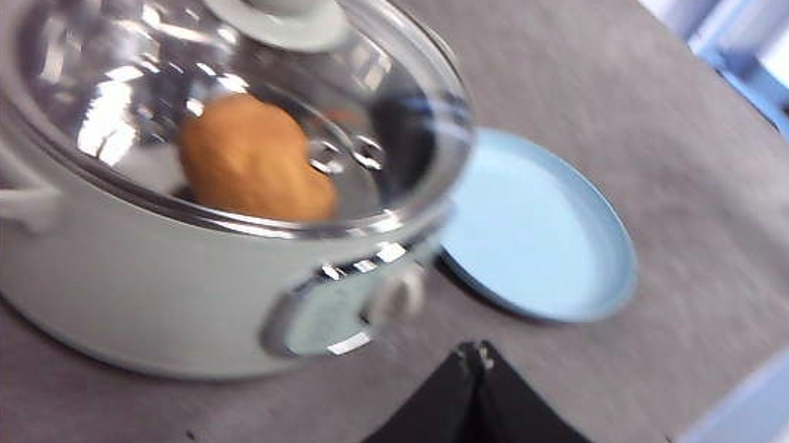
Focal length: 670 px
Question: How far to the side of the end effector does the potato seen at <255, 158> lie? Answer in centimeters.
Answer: 10.9 left

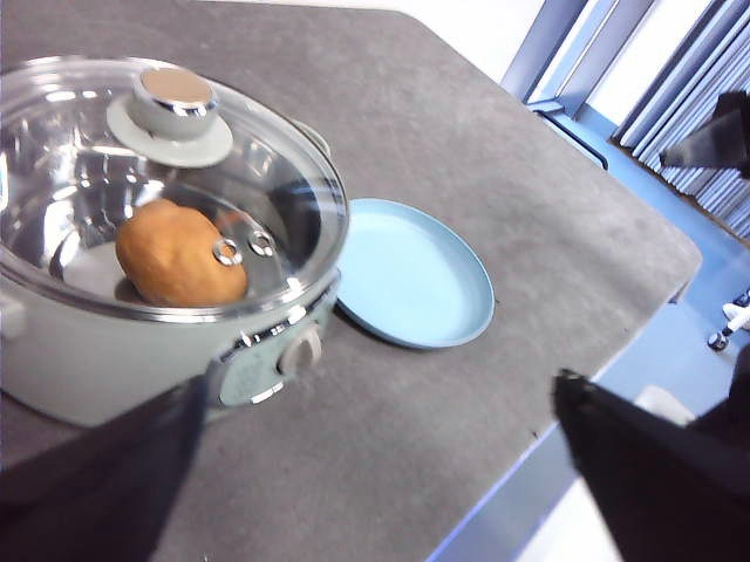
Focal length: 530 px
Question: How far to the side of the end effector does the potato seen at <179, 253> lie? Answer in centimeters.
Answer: 12.8 left

